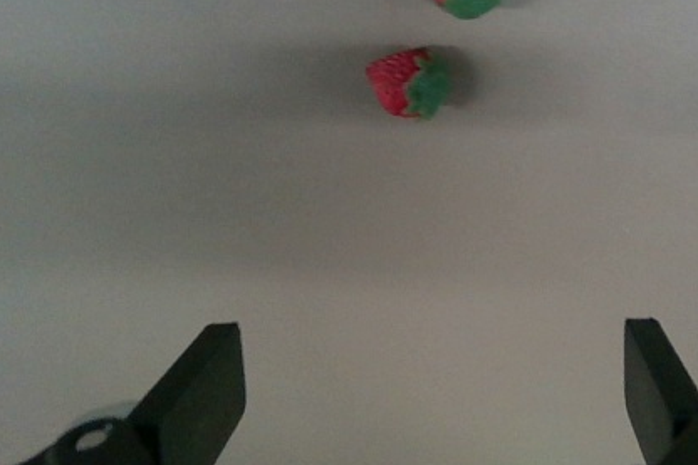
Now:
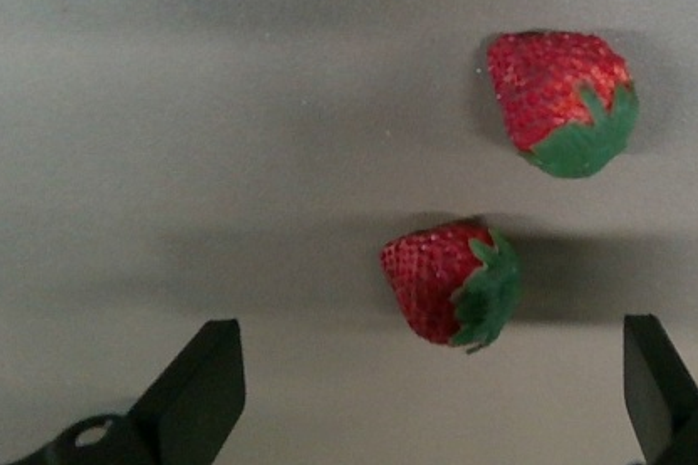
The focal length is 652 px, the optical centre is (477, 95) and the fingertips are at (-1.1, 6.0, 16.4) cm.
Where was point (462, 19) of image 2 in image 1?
out of view
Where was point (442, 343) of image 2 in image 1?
[399, 114]
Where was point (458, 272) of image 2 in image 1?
[408, 74]
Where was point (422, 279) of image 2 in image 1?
[388, 79]
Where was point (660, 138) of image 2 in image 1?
out of view
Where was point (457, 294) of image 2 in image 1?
[407, 86]
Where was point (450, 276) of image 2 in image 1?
[403, 76]
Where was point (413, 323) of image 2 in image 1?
[384, 105]
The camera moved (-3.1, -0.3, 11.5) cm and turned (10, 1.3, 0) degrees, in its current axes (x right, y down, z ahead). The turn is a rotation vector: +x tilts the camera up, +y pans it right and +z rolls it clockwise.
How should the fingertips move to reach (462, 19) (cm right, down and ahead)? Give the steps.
Match in image 1: out of view, so can't triangulate
Depth by eye ~ 15.8 cm
Right of the camera = (x - centre x) * depth / focal length = (462 - 477) * 15.8 / 652 = -0.4 cm
Down from the camera = (y - centre y) * depth / focal length = (19 - 95) * 15.8 / 652 = -1.8 cm
From the fingertips = (right, down, depth) - fingertips = (-0.4, -1.8, 15.8) - (-1.1, 6.0, 16.4) = (0.7, -7.8, -0.6) cm
Would the fingertips close on that exact spot? no
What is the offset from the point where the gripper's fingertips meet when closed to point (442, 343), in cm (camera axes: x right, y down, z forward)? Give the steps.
Match in image 1: (399, 114)
Lens distortion: small
With the camera's turn undone = (399, 114) rotated by (-10, -1.3, 0) degrees = (382, 230)
Shift in y = 230 - 343 = -113 px
Pixels from centre = 230 - 95 = 135 px
Depth = (focal length * move down - pixels from centre * move ahead) / shift = (652 * (-0.3) - 135 * 11.5) / (-113) = (-195.6 - 1552.5) / (-113) = -1748.1 / (-113) = 15.5 cm
Right of the camera = (x - centre x) * depth / focal length = (442 - 477) * 15.5 / 652 = -0.8 cm
Down from the camera = (y - centre y) * depth / focal length = (343 - 95) * 15.5 / 652 = 5.9 cm
From the fingertips = (right, down, depth) - fingertips = (-0.8, 5.9, 15.5) - (-1.1, 6.0, 16.4) = (0.3, -0.1, -0.9) cm
Would the fingertips close on that exact spot? yes
